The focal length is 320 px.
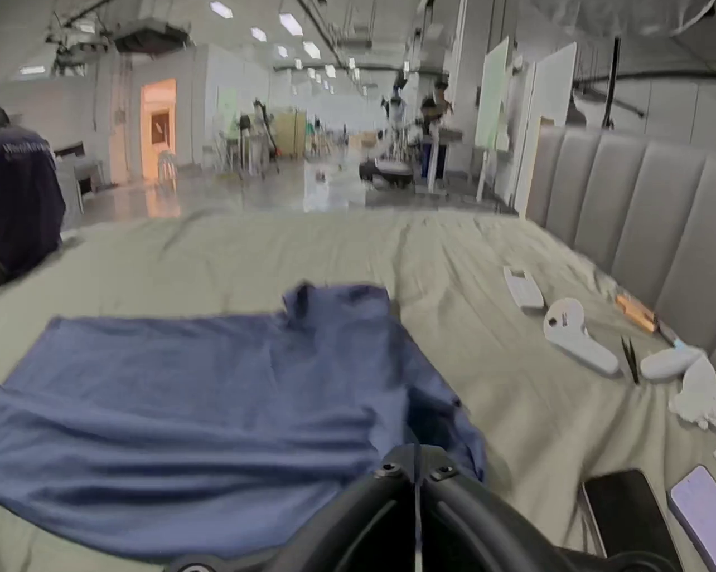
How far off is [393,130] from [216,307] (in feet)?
12.686

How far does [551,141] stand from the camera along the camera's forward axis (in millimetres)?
772

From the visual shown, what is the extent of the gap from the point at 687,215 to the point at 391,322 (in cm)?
54.8

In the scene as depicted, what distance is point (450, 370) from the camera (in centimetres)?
33.5

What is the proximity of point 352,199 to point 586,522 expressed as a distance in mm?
3270

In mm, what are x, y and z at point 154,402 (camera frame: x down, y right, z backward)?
(117, -227, -287)

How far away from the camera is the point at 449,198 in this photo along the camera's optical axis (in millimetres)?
3679

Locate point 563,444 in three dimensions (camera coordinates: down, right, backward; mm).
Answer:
(150, 189, -228)

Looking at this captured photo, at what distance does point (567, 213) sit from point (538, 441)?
706 millimetres

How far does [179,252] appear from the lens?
0.675 meters

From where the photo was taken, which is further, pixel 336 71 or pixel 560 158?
pixel 336 71

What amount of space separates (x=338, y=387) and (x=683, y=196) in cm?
64.3

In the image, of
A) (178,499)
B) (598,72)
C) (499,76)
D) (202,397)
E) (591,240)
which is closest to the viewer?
(178,499)

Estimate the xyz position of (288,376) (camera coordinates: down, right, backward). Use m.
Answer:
(0.096, -0.077, -0.330)

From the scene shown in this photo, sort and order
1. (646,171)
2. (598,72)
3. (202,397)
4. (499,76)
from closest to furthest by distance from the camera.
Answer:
(202,397)
(646,171)
(499,76)
(598,72)

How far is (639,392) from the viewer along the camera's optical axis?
267 millimetres

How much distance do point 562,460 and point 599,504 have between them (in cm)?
5.6

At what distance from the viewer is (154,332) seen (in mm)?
396

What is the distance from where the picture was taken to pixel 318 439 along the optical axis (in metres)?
0.257

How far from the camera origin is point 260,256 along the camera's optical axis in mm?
632

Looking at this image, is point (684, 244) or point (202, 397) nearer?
point (202, 397)

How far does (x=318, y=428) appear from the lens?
0.879ft

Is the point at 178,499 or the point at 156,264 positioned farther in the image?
the point at 156,264
